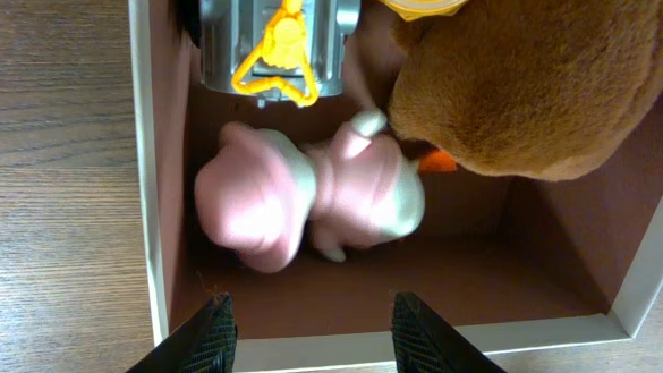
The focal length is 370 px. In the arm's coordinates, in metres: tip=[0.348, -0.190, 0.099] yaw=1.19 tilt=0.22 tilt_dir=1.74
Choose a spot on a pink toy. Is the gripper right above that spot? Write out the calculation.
Pink toy: pixel (350, 186)
Spot straight below the gripper: (289, 222)
Gap right in the picture ≈ 0.028 m
Gap up in the picture ≈ 0.008 m
Picture right, in the arm's axes = (cos(yaw), sin(yaw)) = (cos(1.19), sin(1.19)) = (0.372, 0.928)
Picture up, in the arm's axes = (-sin(yaw), cos(yaw)) = (-0.928, 0.372)
Move = gap right × picture right + gap up × picture up = 0.028 × (0.372, 0.928) + 0.008 × (-0.928, 0.372) = (0.003, 0.029) m
New position = tip + move = (0.348, -0.190) + (0.003, 0.029) = (0.351, -0.161) m
Distance to move = √(0.003² + 0.029²) = 0.029 m
Lined up (within 0.02 m)? 0.029 ≥ 0.02, so no
